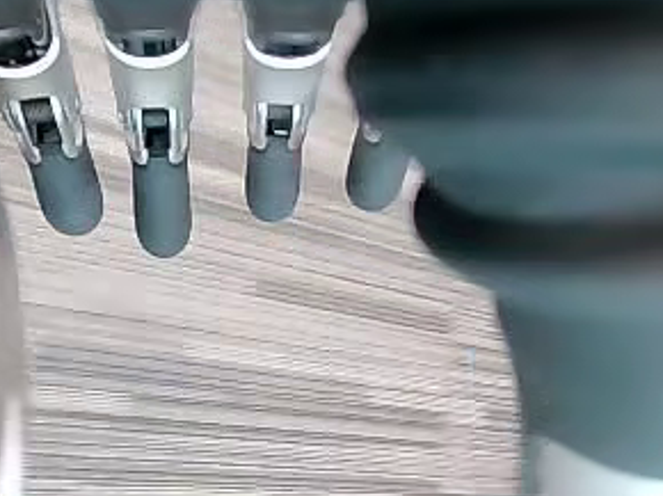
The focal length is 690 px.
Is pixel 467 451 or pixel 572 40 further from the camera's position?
pixel 467 451

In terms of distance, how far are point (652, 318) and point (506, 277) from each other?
0.012 metres

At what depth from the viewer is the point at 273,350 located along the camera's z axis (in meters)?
0.699

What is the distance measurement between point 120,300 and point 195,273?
8.3 cm

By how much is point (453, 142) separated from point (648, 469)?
0.044 meters

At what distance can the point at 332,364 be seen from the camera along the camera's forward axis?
0.750 metres

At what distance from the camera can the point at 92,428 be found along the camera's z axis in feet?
1.839

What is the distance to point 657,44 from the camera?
53 mm

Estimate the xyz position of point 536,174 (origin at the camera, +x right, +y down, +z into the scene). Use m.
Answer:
(0.016, -0.006, 0.061)

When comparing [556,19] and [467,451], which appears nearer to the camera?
[556,19]

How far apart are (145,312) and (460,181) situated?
57.2cm

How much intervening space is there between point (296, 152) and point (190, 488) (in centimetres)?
53.2

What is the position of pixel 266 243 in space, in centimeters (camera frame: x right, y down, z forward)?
(-6.6, -0.5, 70.4)

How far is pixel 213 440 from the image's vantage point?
643 mm

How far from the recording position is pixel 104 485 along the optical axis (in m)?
0.562

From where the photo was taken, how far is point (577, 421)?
79 millimetres

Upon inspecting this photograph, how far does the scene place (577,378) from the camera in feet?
0.246

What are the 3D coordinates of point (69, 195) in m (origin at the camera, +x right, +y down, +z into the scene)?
(-0.065, -0.014, 0.166)

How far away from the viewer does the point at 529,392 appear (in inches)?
3.28

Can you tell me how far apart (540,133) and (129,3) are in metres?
0.054
